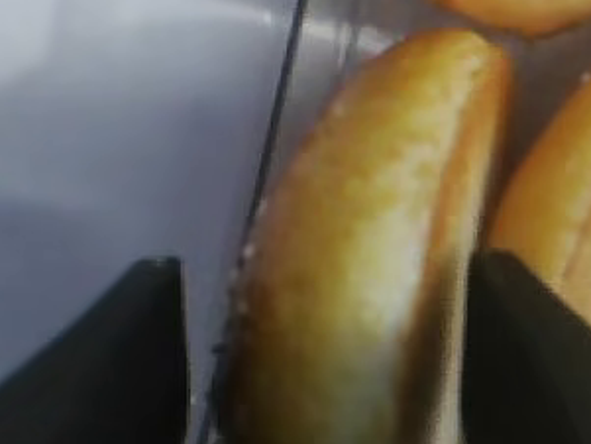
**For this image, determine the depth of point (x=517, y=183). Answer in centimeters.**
Depth: 13.7 centimeters.

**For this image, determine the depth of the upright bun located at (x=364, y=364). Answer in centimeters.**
Depth: 10.4 centimeters.

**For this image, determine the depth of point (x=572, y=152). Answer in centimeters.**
Depth: 13.2 centimeters.

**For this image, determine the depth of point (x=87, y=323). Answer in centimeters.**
Depth: 10.0 centimeters.

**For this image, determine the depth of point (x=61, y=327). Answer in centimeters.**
Depth: 19.2 centimeters.

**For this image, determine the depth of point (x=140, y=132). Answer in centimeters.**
Depth: 18.1 centimeters.

